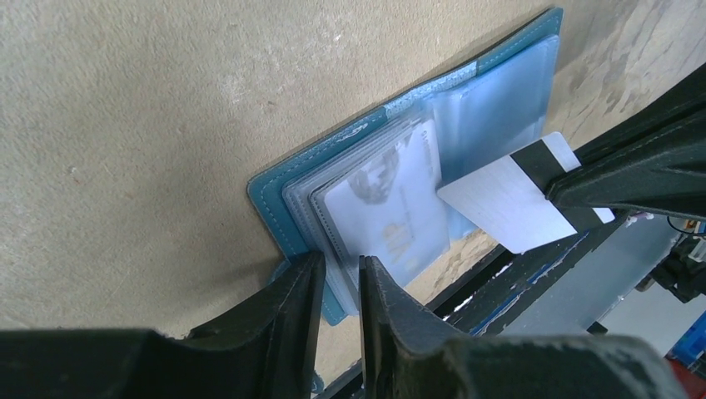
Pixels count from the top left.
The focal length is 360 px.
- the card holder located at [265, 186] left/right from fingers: left: 2.4 cm
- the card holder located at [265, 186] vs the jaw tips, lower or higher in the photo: higher
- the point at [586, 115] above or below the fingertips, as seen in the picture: above
